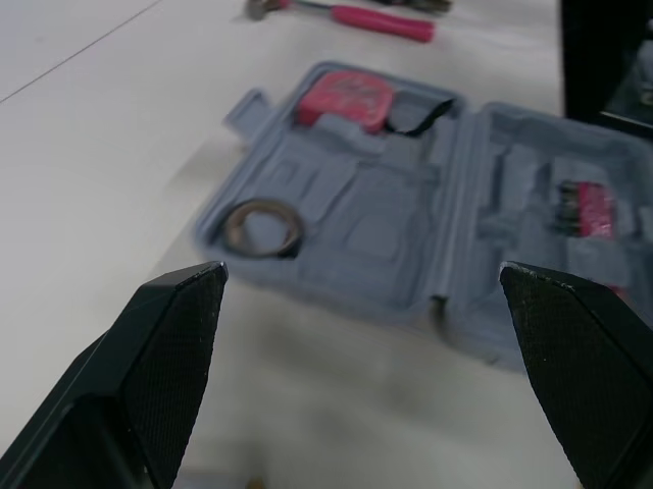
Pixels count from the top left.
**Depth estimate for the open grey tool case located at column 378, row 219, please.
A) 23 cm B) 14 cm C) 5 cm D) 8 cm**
A)

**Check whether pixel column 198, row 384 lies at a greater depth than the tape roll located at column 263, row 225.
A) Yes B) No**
B)

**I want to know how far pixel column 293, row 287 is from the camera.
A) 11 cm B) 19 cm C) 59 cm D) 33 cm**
B)

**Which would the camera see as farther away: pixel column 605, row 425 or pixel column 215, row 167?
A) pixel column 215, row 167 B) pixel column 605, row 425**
A)

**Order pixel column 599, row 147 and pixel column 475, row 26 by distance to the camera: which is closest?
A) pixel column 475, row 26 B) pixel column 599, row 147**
B)

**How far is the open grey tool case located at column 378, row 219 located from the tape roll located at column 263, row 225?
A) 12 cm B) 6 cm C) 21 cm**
B)

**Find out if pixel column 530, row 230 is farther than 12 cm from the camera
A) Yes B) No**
A)

